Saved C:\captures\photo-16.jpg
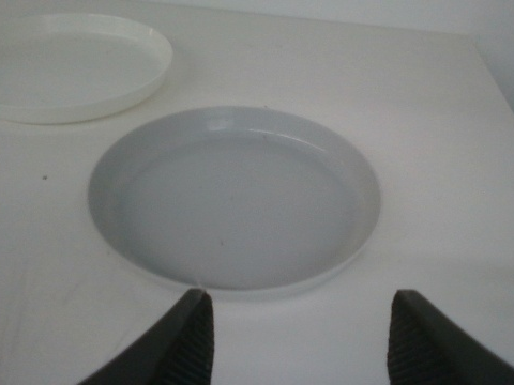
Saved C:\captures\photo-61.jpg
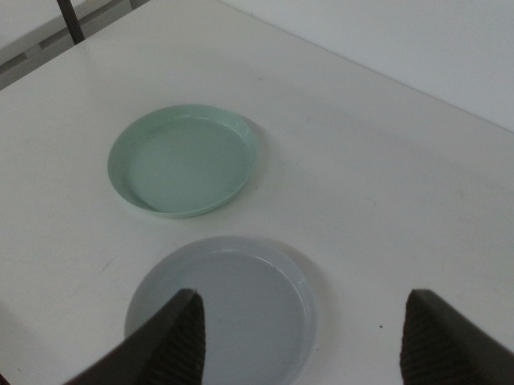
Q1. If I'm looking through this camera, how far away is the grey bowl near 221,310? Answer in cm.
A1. 49.8 centimeters.

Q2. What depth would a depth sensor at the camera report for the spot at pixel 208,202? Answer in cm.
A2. Approximately 57.9 centimeters.

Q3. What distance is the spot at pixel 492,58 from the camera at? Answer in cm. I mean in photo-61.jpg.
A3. The camera is 58.3 centimeters from the spot at pixel 492,58.

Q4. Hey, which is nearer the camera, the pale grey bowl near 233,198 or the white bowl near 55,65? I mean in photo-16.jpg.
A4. The closer one is the pale grey bowl.

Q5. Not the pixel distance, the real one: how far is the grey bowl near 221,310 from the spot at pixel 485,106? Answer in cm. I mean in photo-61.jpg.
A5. That's roughly 43.1 centimeters.

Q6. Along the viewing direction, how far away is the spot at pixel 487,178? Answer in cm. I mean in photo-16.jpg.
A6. Roughly 36.5 centimeters from the viewpoint.

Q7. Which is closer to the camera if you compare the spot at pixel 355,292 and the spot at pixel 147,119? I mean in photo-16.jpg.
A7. Closer: the spot at pixel 355,292

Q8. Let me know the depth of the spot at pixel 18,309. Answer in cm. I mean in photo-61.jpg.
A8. That's 52.4 centimeters.

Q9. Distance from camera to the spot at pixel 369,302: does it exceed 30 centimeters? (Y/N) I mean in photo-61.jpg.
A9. Y

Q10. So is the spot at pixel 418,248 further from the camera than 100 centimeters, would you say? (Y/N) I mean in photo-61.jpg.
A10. N

